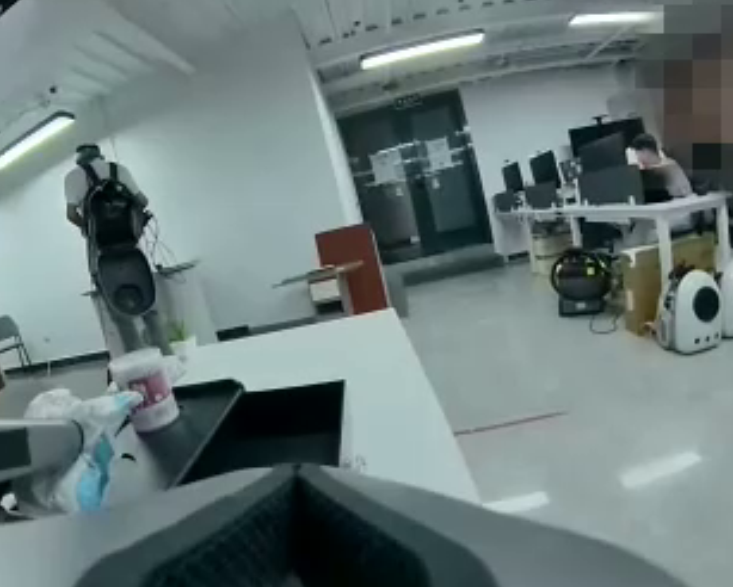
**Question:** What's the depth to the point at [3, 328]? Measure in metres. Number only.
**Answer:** 3.00

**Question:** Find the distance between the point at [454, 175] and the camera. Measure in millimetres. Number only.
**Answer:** 4474

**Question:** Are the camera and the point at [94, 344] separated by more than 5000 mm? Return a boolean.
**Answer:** False

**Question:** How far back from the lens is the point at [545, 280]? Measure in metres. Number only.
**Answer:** 3.79

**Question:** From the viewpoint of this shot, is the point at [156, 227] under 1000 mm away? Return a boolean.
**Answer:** False

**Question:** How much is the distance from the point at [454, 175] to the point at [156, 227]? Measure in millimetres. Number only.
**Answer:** 3538

